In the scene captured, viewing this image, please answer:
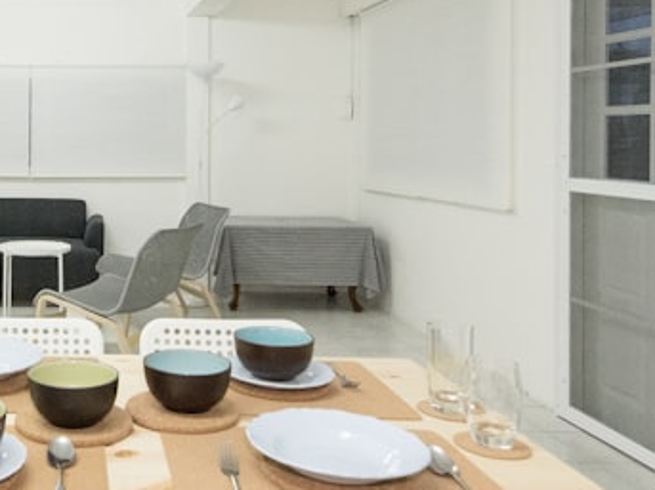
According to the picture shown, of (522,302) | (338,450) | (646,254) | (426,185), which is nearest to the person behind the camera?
(338,450)

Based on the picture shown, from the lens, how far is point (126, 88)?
19.4ft

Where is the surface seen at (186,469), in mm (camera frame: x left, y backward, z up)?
(233, -1209, -353)

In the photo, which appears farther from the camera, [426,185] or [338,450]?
[426,185]

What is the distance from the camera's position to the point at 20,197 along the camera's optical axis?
573 centimetres

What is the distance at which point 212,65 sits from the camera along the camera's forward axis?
565cm

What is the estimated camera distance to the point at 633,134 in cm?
351

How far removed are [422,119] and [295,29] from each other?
1.63 metres

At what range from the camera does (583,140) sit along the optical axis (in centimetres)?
378

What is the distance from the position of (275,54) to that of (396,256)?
1.88 meters

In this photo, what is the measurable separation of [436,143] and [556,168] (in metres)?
1.25

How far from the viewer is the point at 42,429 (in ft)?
4.15

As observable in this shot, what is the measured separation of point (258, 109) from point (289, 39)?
63 cm

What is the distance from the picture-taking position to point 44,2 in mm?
5642

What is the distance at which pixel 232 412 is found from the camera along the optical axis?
4.78ft

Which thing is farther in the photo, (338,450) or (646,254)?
(646,254)

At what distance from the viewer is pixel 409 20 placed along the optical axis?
17.3ft

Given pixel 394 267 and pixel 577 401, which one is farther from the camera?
pixel 394 267

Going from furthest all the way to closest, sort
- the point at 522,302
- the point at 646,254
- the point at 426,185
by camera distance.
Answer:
the point at 426,185
the point at 522,302
the point at 646,254

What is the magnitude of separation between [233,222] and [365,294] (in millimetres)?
1078

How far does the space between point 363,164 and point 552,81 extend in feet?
8.21

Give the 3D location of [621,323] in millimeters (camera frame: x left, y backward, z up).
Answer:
(-1113, -3674, -293)

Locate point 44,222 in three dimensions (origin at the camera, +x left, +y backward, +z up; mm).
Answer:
(2269, -5708, 172)
